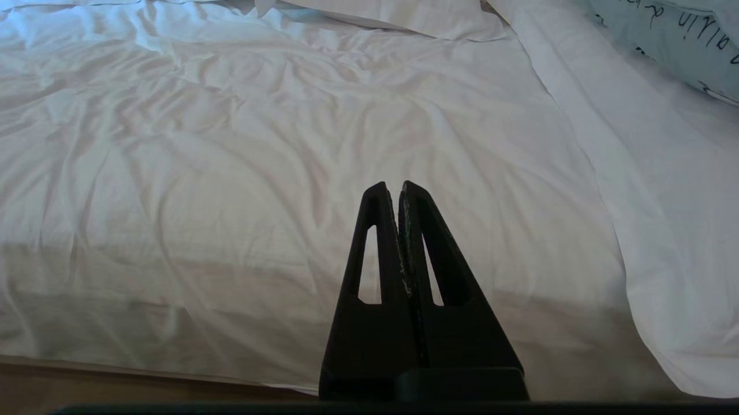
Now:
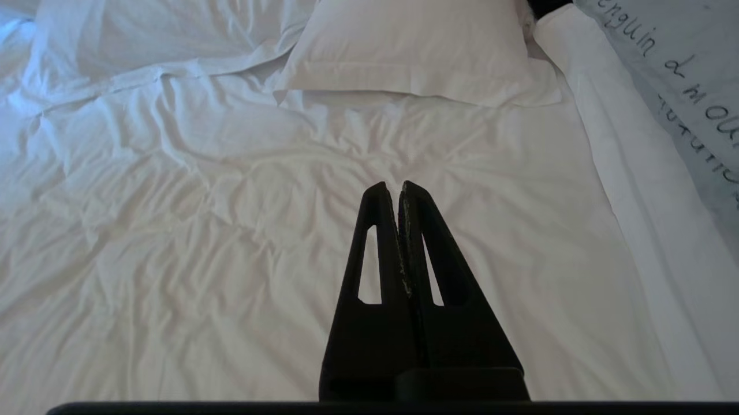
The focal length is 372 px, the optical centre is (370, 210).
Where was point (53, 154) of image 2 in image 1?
[17, 33]
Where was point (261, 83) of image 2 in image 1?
[243, 13]
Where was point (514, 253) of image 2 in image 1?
[464, 108]
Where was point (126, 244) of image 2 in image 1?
[84, 88]
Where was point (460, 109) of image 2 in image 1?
[421, 38]
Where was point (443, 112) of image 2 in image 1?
[407, 38]
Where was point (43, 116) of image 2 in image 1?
[12, 11]
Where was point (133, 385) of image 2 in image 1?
[68, 171]
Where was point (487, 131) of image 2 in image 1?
[444, 51]
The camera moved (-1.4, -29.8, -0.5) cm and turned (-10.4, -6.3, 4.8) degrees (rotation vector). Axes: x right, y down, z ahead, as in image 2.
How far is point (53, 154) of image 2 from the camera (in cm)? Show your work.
Same point in image 1: (17, 33)
Lens distortion: small
Corrected for the turn = (17, 33) rotated by (10.4, 6.3, -4.8) degrees = (43, -5)
Parallax in y = -5 - 154 = -159 px
Pixels from centre = -5 - 210 = -215 px
Depth = (focal length · move down - pixels from centre · move ahead) / parallax = (372 · (-29.8) - (-215) · (-0.5)) / (-159) = (-11085.6 - 107.5) / (-159) = -11193.1 / (-159) = 70.4 cm
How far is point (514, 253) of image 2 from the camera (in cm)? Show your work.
Same point in image 1: (464, 108)
Lens distortion: small
Corrected for the turn = (464, 108) rotated by (10.4, 6.3, -4.8) degrees = (505, 15)
Parallax in y = 15 - 253 = -238 px
Pixels from centre = 15 - 210 = -195 px
Depth = (focal length · move down - pixels from centre · move ahead) / parallax = (372 · (-29.8) - (-195) · (-0.5)) / (-238) = (-11085.6 - 97.5) / (-238) = -11183.1 / (-238) = 47.0 cm
